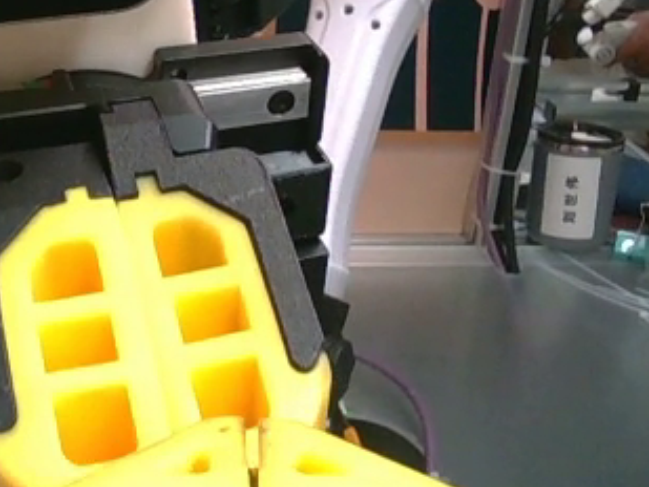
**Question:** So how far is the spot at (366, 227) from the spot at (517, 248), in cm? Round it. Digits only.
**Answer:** 14

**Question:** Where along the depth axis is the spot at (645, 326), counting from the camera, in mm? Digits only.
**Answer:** 739

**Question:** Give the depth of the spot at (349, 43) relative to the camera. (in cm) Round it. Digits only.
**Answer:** 46

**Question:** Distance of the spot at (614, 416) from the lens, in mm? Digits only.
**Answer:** 629

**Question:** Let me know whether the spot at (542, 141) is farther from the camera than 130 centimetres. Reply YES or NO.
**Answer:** NO

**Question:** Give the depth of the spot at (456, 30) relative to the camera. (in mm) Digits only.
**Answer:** 752

